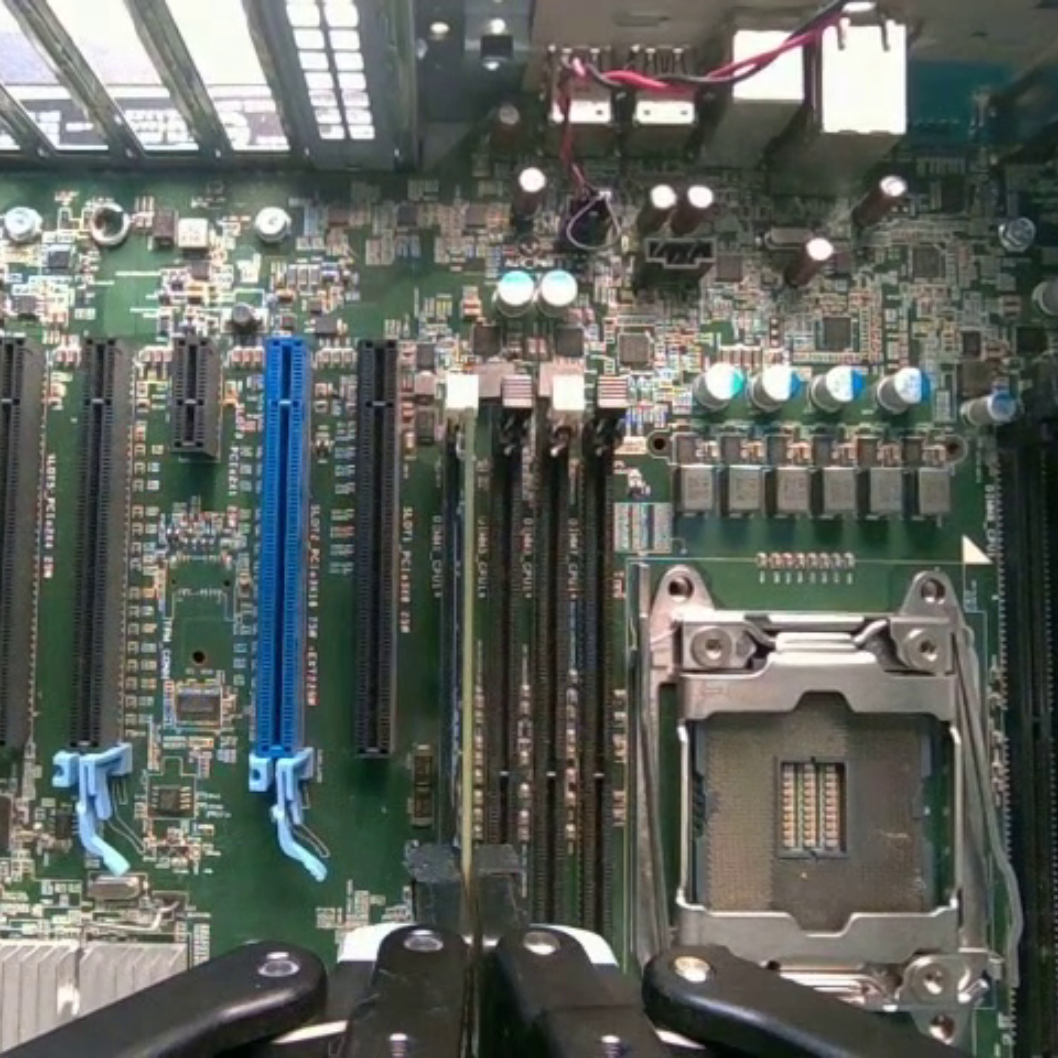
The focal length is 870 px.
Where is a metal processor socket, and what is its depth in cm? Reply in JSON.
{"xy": [810, 774], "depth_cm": 18.8}
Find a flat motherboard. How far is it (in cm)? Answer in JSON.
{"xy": [159, 287], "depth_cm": 20.0}
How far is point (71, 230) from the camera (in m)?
0.201
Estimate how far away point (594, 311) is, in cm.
19.8
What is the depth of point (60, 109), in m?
0.178
